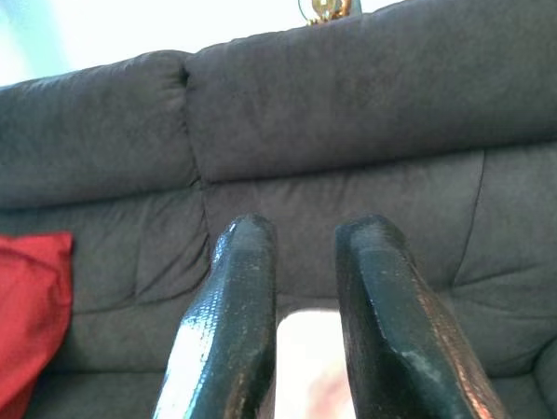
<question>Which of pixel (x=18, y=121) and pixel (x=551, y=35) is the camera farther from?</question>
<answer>Pixel (x=18, y=121).</answer>
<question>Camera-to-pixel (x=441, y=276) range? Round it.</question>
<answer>53 centimetres.</answer>
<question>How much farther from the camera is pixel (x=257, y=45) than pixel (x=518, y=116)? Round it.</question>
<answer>7 centimetres.</answer>
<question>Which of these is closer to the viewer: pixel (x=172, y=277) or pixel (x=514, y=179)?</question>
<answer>Pixel (x=514, y=179).</answer>
